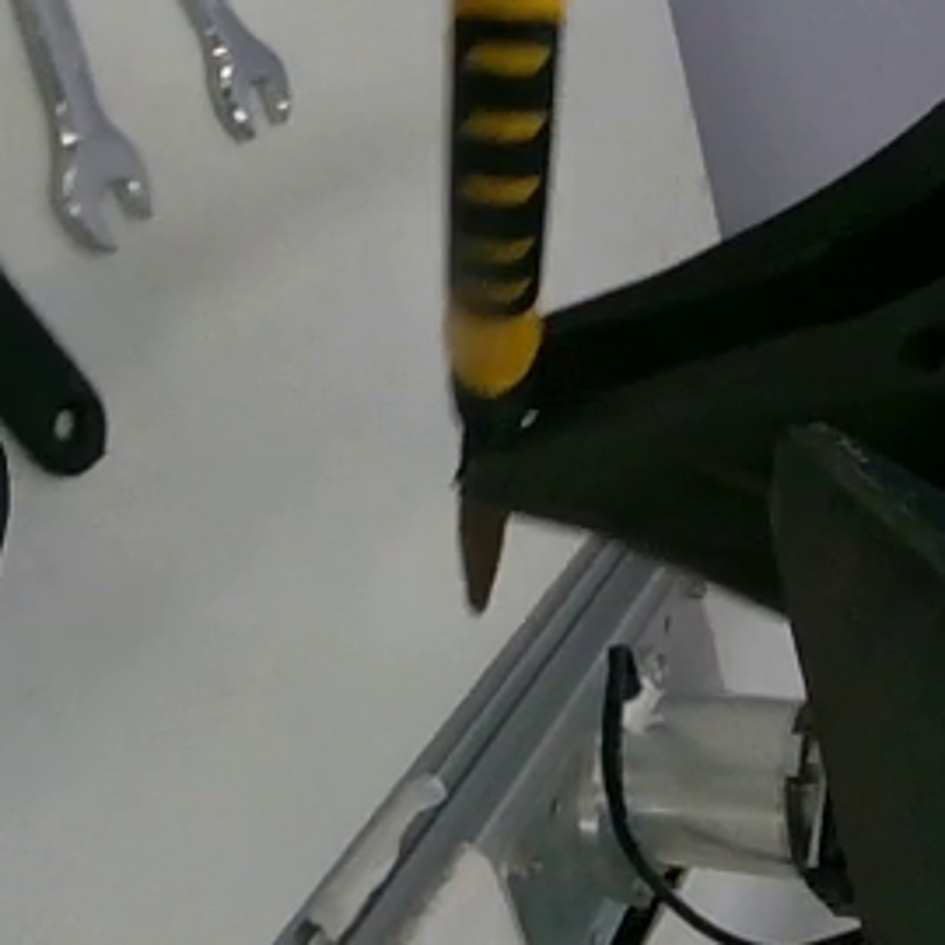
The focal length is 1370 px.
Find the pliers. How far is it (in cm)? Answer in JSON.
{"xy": [498, 78], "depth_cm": 17.1}
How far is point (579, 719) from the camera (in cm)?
51.9
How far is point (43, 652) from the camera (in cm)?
31.8
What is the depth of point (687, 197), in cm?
68.5
